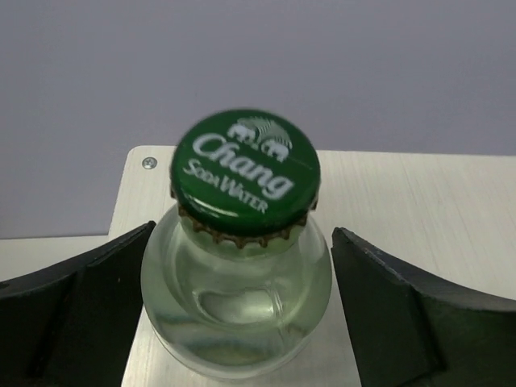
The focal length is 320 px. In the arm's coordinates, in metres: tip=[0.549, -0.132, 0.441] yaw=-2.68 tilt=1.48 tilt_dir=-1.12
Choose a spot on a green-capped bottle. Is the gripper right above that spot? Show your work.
Green-capped bottle: pixel (237, 266)
Going straight down, the gripper lands at: (244, 233)
Gap right in the picture ≈ -0.003 m
Gap up in the picture ≈ -0.033 m
Picture right, in the arm's axes = (cos(yaw), sin(yaw)) = (cos(-2.68), sin(-2.68)) = (-0.895, -0.445)
Picture up, in the arm's axes = (-sin(yaw), cos(yaw)) = (0.445, -0.895)
Move = gap right × picture right + gap up × picture up = -0.003 × (-0.895, -0.445) + (-0.033) × (0.445, -0.895) = (-0.012, 0.031) m
Target = tip + move = (0.549, -0.132) + (-0.012, 0.031) = (0.537, -0.101) m
Distance to move = √((-0.012)² + 0.031²) = 0.033 m
Lined up (within 0.02 m)? 0.033 ≥ 0.02, so no
